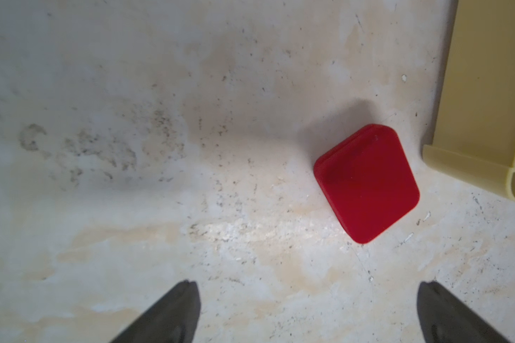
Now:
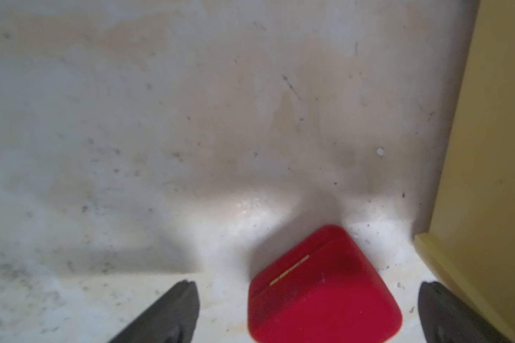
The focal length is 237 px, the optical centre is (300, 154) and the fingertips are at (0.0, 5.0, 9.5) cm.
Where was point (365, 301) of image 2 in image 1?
[398, 169]
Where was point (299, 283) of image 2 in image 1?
[356, 150]
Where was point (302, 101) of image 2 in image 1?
[363, 32]
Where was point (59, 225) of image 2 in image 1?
[204, 87]
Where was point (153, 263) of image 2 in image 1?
[253, 133]
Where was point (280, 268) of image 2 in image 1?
[338, 149]
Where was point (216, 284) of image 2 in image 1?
[289, 164]
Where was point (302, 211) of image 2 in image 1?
[354, 111]
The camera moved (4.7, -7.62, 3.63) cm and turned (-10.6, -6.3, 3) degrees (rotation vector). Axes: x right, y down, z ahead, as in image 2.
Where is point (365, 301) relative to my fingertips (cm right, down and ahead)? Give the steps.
In image 1: (398, 169)
Lens distortion: small
Without the rotation = (398, 169) rotated by (10.6, 6.3, -3) degrees = (431, 118)
Disparity in y = 118 - 301 = -183 px
Pixels from centre = 118 - 154 = -36 px
Depth = (focal length * move down - pixels from centre * move ahead) / disparity = (237 * (-7.62) - (-36) * 3.63) / (-183) = (-1805.94 - (-130.68)) / (-183) = -1675.26 / (-183) = 9.2 cm
Right of the camera ~ 2.5 cm
Down from the camera ~ 5.3 cm
Offset = (right, down, depth) - fingertips = (2.5, 5.3, 9.2) - (0.0, 5.0, 9.5) = (2.5, 0.3, -0.3) cm
Between the fingers? maybe
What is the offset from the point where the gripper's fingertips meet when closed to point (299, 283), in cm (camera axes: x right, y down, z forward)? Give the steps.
In image 1: (356, 150)
Lens distortion: small
Without the rotation = (356, 150) rotated by (10.6, 6.3, -3) degrees = (385, 101)
Disparity in y = 101 - 283 = -182 px
Pixels from centre = 101 - 154 = -53 px
Depth = (focal length * move down - pixels from centre * move ahead) / disparity = (237 * (-7.62) - (-53) * 3.63) / (-182) = (-1805.94 - (-192.39)) / (-182) = -1613.55 / (-182) = 8.9 cm
Right of the camera ~ 0.0 cm
Down from the camera ~ 4.5 cm
Offset = (right, down, depth) - fingertips = (0.0, 4.5, 8.9) - (0.0, 5.0, 9.5) = (0.0, -0.5, -0.6) cm
Between the fingers? yes
